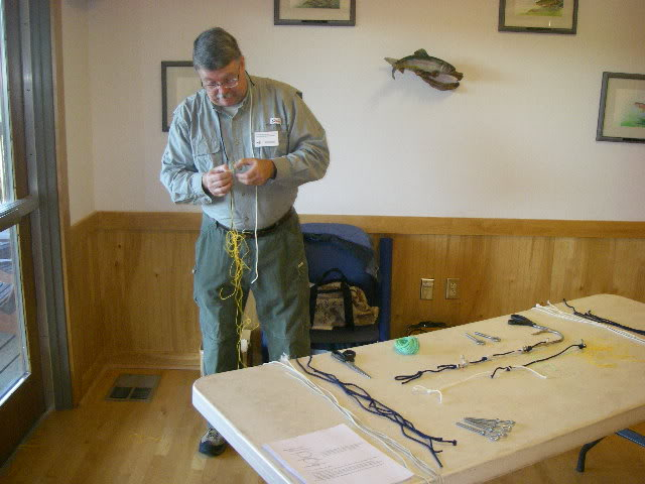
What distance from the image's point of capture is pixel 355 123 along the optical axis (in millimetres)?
3250

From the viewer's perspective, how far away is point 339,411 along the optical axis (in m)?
1.51

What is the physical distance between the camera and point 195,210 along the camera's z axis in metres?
3.29

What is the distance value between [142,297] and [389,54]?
5.57ft

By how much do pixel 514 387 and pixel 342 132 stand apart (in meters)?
1.86

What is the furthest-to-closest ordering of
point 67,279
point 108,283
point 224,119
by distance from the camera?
point 108,283, point 67,279, point 224,119

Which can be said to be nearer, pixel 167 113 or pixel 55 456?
pixel 55 456

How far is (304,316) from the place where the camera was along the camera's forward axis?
252 centimetres

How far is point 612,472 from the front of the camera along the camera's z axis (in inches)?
102

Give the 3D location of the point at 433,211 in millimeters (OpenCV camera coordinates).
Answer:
(552, -152, 3350)

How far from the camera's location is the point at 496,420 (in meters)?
1.48

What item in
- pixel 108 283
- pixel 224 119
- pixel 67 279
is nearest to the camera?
pixel 224 119

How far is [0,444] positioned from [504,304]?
7.84 ft

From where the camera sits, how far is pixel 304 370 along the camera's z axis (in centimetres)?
170

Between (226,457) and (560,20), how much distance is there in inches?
96.7

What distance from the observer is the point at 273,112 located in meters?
2.36

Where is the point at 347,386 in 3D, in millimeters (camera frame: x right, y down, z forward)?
(59, 347, 1623)

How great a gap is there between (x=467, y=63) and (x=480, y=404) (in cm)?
206

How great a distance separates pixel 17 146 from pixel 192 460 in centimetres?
138

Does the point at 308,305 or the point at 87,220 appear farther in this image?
the point at 87,220

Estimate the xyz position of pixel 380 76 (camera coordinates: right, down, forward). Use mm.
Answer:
(275, -785, 3201)

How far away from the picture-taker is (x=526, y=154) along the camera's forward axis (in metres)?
3.32
